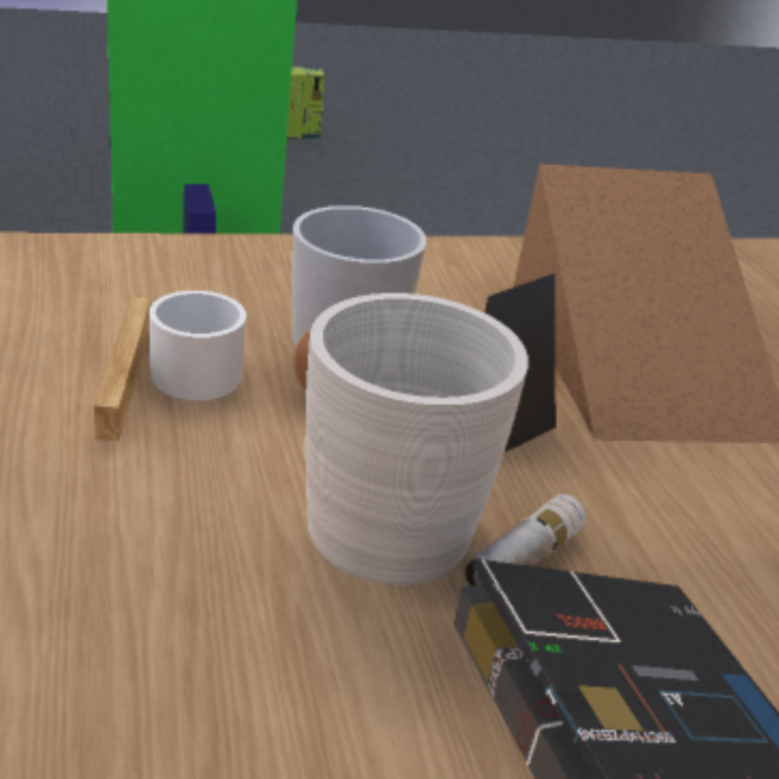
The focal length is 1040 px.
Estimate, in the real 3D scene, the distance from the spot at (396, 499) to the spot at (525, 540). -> 6.8 centimetres
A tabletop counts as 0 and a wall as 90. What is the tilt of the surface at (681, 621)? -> 18°
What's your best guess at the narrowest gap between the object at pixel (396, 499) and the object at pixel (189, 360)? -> 8.4 centimetres
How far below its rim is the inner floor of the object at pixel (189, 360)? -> 2.9 centimetres
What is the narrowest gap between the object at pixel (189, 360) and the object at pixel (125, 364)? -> 0.6 centimetres
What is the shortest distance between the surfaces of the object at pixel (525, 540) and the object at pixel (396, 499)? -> 0.6 centimetres
